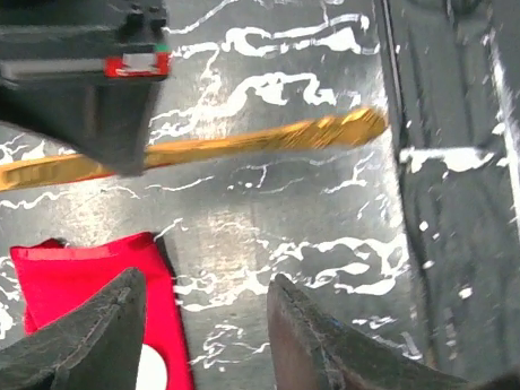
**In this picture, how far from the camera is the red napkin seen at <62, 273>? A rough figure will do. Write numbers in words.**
Thirty-five centimetres.

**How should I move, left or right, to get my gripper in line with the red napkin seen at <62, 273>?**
Left.

